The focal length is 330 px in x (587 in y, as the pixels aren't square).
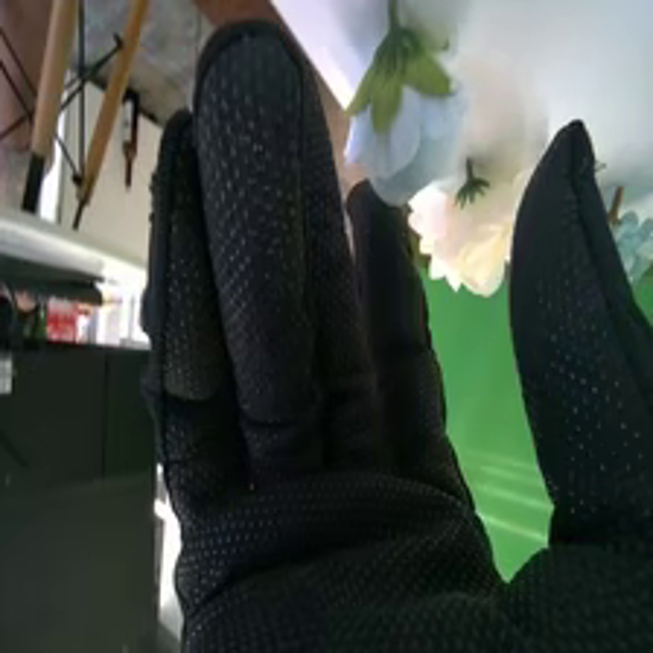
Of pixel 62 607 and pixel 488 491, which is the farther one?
pixel 488 491

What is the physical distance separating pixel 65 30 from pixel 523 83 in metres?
0.709

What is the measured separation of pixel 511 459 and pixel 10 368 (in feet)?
4.279

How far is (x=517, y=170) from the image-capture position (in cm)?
18.4

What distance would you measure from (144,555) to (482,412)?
1054 mm

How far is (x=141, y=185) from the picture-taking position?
208.2 cm

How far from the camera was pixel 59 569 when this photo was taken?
57.6 cm

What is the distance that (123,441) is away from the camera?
674 millimetres

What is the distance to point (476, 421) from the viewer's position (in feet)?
3.861

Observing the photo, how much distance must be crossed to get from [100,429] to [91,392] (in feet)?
0.148

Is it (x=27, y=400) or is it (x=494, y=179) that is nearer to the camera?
(x=494, y=179)

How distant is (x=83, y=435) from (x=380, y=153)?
71.8 centimetres

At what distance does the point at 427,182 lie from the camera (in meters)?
0.120

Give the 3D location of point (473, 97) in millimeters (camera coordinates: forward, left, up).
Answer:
(151, -66, 59)

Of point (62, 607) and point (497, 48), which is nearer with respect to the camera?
point (497, 48)

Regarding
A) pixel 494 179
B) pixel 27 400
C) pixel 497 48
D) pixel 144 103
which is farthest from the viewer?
pixel 144 103

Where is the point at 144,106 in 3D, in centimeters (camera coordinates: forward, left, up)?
(212.4, 120.6, 79.8)

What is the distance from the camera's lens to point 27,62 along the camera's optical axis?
0.621 metres

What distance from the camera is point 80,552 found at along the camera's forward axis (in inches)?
23.61

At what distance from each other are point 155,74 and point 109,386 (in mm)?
1637

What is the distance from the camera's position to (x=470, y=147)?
181mm

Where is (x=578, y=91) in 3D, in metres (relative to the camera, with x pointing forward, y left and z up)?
(0.141, -0.107, 0.056)

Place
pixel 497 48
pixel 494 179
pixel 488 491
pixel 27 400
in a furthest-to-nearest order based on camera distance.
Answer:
pixel 488 491 → pixel 27 400 → pixel 494 179 → pixel 497 48
